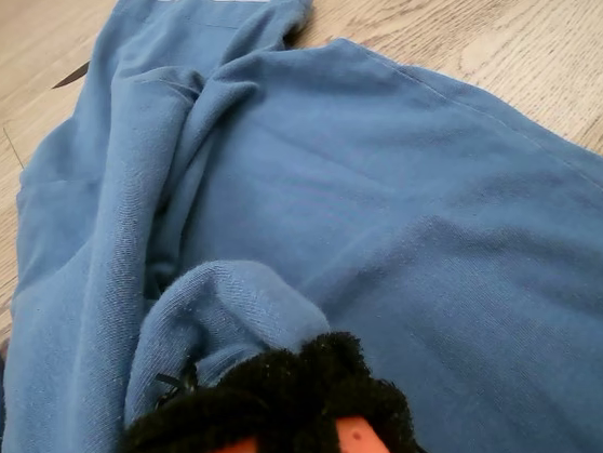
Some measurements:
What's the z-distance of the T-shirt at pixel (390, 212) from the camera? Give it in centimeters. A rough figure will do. 16
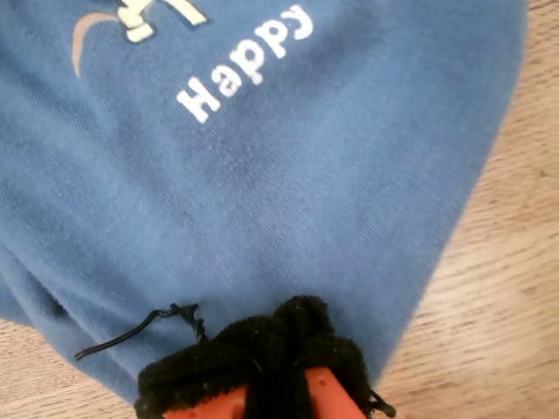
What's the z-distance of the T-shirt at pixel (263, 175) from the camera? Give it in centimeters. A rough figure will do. 10
